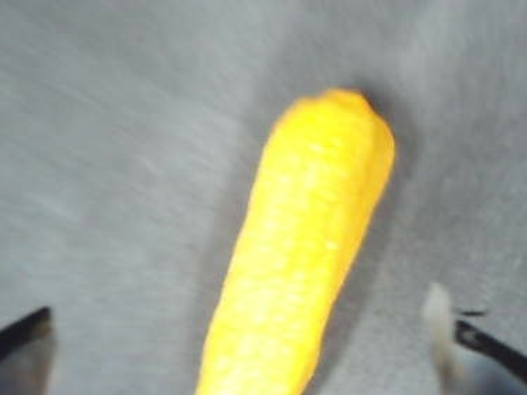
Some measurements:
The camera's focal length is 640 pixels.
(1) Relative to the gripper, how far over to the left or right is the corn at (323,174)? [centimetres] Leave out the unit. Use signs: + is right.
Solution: 2.4
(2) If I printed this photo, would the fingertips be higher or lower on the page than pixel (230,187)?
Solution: lower
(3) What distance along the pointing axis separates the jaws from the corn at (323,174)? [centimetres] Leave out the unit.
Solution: 7.6
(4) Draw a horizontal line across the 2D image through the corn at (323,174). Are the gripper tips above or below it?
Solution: below
